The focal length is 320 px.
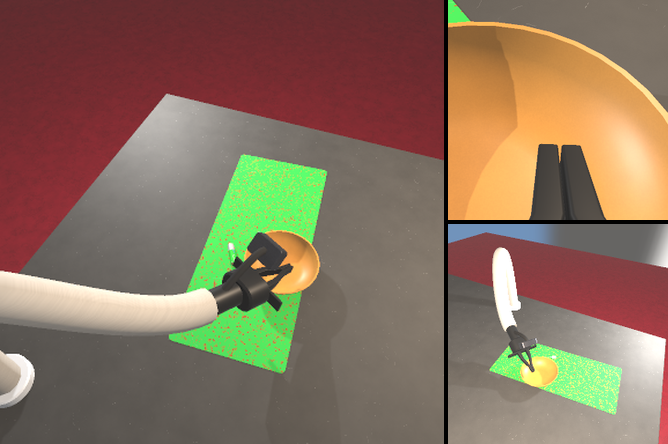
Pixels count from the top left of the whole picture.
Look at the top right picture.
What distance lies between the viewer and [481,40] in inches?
6.07

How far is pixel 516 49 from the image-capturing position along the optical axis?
157 millimetres

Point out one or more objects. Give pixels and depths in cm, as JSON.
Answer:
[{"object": "bowl", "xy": [463, 151], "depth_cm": 14.5}]

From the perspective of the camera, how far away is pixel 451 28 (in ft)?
0.48

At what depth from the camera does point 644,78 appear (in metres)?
0.20

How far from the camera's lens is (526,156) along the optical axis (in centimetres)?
14.8

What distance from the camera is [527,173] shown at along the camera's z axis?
14.3 centimetres

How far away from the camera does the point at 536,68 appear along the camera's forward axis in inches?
6.26
